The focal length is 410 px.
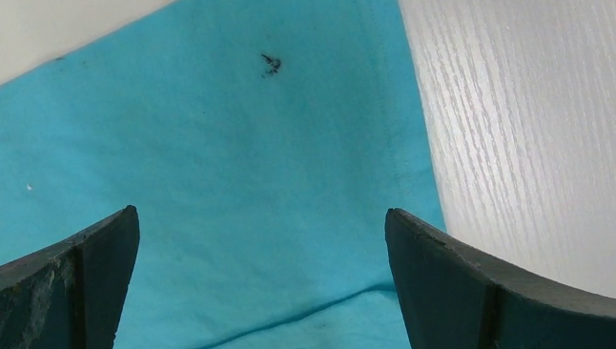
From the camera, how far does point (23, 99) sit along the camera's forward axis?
228 millimetres

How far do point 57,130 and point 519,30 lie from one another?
9.85 inches

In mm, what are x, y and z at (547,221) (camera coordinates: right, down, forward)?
(118, 23, 214)

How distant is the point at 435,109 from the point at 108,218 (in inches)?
6.12

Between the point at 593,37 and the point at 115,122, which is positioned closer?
the point at 593,37

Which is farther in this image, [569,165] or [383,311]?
[383,311]

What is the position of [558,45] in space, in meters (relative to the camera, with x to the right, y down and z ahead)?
(0.112, -0.058, 0.192)

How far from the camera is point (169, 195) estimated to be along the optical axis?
23.4cm

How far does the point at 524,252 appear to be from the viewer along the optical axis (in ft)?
0.722

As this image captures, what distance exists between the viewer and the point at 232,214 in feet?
0.763

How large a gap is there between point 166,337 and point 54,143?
14.0cm

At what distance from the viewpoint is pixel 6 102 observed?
0.755 ft

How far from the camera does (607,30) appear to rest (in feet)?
0.618

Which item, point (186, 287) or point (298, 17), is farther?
point (186, 287)

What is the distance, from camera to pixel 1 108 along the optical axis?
0.232 metres

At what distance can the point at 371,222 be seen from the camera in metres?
0.225

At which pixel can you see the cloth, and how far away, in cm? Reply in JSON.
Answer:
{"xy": [230, 149], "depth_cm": 22.2}

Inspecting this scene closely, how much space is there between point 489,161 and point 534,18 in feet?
0.222
